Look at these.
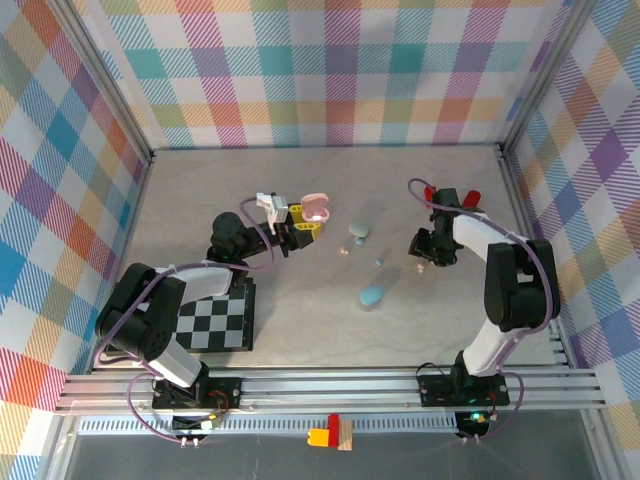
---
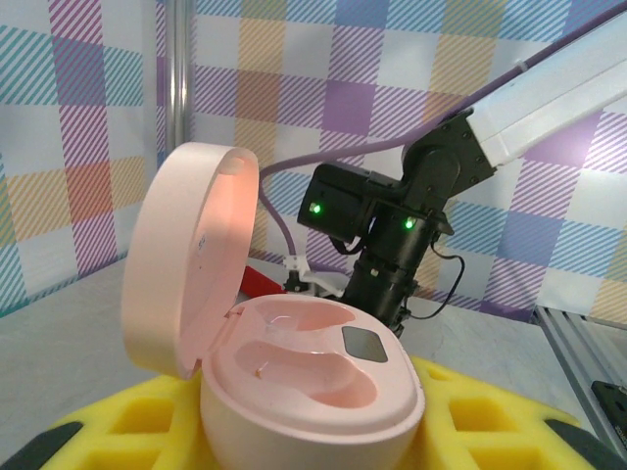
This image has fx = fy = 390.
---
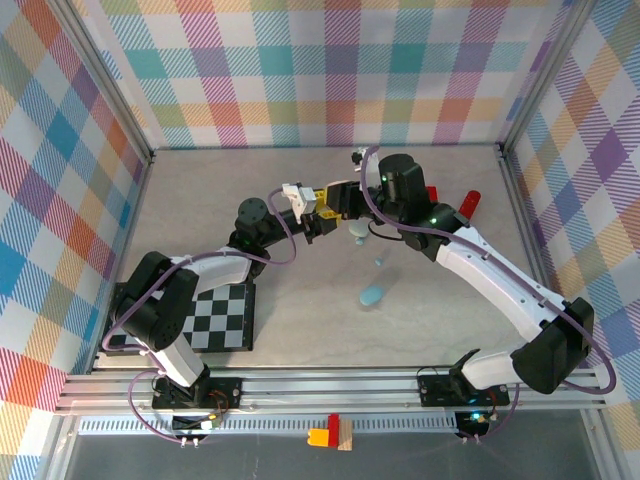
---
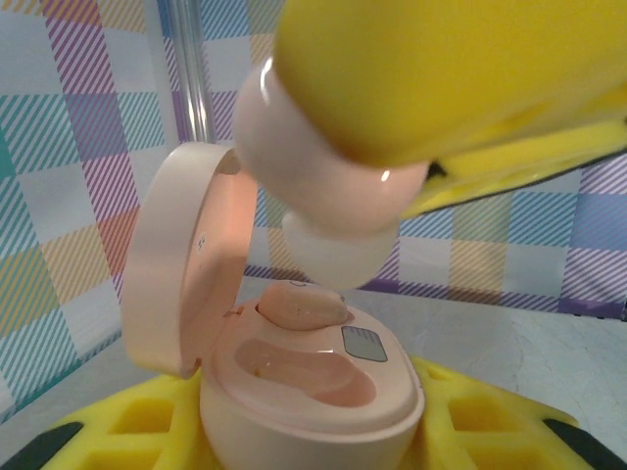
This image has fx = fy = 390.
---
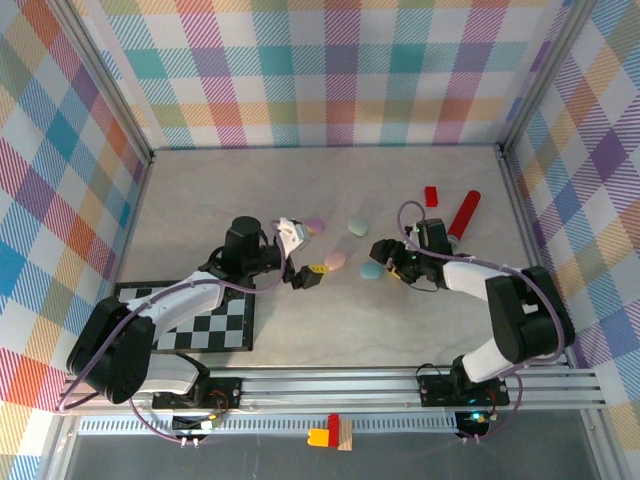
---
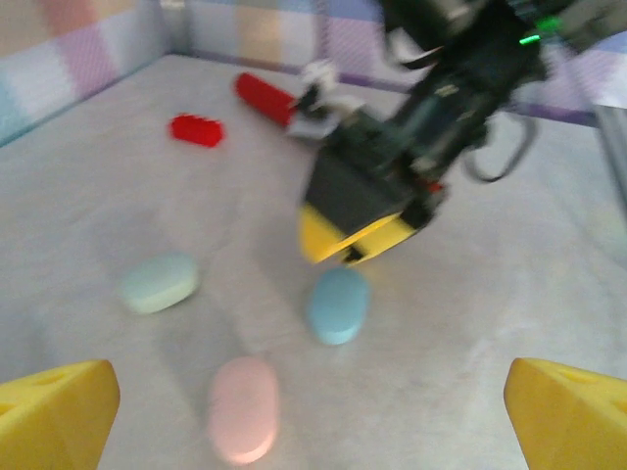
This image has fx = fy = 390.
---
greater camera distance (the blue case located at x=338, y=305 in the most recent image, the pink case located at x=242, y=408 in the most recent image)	The blue case.
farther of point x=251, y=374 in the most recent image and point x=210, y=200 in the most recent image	Point x=210, y=200 in the most recent image.
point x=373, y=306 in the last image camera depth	31.0 cm.
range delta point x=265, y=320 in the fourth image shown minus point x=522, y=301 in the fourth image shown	-57.6 cm.
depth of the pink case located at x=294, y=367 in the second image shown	6.9 cm.
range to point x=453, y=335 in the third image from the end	53.1 cm.
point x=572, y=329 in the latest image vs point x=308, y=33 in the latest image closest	Point x=572, y=329 in the latest image.
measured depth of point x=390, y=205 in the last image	21.5 cm.
